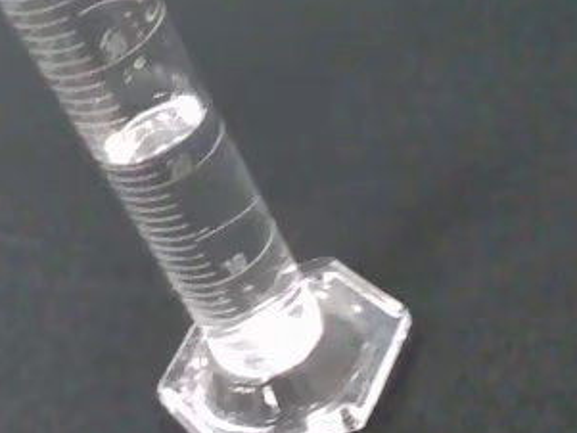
- What is the distance between the camera and the point at [156, 181]? Report lengths in millimetres. A rough figure will do. Reply in plain English.
- The camera is 224mm from the point at [156, 181].
- Do you think the point at [388, 382] or the point at [165, 184] is closer to the camera? Reply in plain English.
- Pretty sure it's the point at [165, 184].
- Say which is more distant from the camera: the point at [144, 196] or the point at [447, 217]. Reply in plain English.
- My answer is the point at [447, 217].
- Would you say the point at [372, 232] lies more than 200mm from where the camera is?
- Yes
- what is distance of the point at [300, 69] to the camera
Report lengths in millimetres. A rough figure will do. Reply in plain English.
- Depth: 367mm.
- What's the as-the-crow-flies distance from the point at [372, 232] to the point at [300, 69]? Report lengths in millimetres. A rough figure will do. Reply in plain English.
- roughly 86mm
- How far apart are the point at [144, 196] and the point at [156, 181] in real space, point to point? Report lengths in millimetres. A rough figure will do. Reply in plain English.
- It's about 5mm.
